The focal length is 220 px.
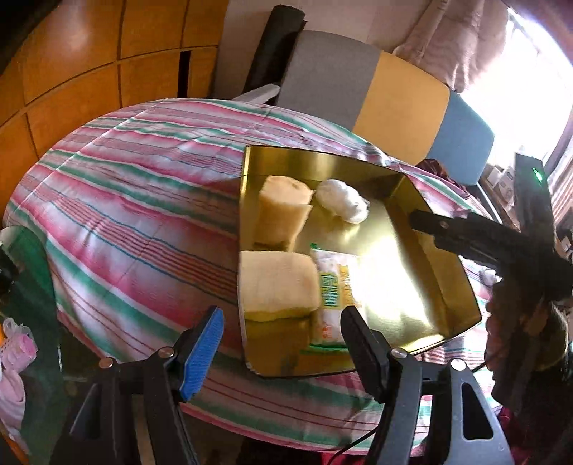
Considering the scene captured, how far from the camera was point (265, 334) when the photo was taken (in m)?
0.179

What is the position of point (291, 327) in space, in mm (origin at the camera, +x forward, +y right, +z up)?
(187, 9, -68)

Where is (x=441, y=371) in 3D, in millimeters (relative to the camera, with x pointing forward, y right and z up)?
(62, 65, -50)

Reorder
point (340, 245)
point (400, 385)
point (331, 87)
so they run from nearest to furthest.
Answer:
point (400, 385) → point (340, 245) → point (331, 87)

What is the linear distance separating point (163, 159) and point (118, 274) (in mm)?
216

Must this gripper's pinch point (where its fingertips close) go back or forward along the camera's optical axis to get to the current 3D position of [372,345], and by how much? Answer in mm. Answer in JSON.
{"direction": "back", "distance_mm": 51}

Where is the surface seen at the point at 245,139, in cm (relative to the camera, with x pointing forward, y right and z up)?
(37.6, -6.8, 21.0)

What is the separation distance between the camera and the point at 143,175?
273mm

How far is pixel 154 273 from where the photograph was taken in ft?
0.630

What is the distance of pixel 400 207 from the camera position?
34.2cm

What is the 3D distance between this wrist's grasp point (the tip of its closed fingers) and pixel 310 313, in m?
0.058

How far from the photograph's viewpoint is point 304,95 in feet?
2.673

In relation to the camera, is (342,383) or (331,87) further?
(331,87)

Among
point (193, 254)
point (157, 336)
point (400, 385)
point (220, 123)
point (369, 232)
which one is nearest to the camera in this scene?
point (400, 385)

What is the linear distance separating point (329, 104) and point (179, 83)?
743 millimetres

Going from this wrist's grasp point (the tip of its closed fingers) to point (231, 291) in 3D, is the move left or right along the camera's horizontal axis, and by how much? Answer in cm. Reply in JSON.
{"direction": "left", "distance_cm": 4.6}

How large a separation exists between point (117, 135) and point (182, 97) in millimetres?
746

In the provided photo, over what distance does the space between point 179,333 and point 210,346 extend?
0.316 ft

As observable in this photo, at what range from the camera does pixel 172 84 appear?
73.0cm

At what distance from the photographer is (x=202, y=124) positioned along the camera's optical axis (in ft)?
1.306

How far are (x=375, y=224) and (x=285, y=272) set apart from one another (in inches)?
7.71

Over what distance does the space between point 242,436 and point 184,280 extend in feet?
0.499

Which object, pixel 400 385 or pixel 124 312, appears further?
pixel 124 312

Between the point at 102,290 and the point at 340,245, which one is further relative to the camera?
the point at 340,245

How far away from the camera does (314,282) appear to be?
0.179 m

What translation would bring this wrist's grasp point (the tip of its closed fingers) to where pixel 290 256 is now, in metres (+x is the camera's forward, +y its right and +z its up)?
(0.060, 0.008, 0.029)

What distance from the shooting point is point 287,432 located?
0.135 m
